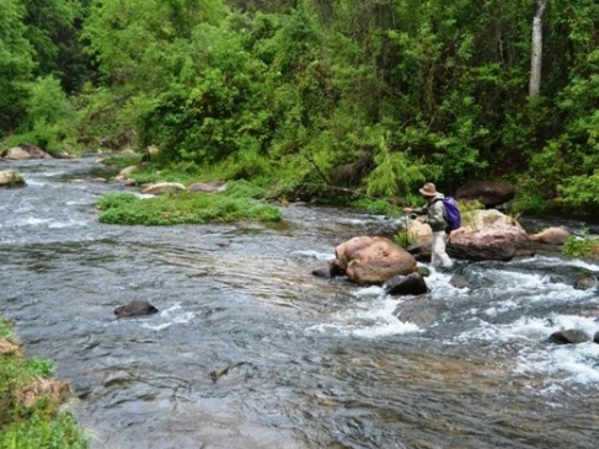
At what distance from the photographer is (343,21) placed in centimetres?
2684

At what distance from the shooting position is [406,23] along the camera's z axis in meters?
26.1

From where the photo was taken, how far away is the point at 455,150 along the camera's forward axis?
77.7 feet

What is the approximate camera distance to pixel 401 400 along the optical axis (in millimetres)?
7920

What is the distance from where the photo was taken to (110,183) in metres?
28.1

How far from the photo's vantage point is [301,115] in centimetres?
2800

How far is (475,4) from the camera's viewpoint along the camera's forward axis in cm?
2582

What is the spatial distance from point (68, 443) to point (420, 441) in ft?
11.8

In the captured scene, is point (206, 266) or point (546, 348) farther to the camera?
point (206, 266)

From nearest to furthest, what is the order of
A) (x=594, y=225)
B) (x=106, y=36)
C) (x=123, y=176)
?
(x=594, y=225) < (x=123, y=176) < (x=106, y=36)

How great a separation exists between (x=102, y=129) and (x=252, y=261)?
2969 cm

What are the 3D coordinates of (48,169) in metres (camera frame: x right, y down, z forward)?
(-12.96, -2.86, 32.75)

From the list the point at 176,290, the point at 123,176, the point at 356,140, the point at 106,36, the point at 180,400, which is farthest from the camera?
the point at 106,36

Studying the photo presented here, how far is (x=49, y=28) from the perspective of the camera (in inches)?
2275

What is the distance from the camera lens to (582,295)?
12.3m

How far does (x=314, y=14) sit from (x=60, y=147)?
2156cm

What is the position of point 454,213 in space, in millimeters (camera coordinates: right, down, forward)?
(3548, -258, 15230)

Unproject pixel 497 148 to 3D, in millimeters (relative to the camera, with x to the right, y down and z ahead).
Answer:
(7372, -2858, 24825)

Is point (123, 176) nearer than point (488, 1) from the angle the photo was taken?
No

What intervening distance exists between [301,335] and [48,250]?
788 centimetres

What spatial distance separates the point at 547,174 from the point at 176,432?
685 inches

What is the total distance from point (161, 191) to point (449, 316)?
51.0 feet

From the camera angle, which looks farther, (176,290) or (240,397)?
(176,290)
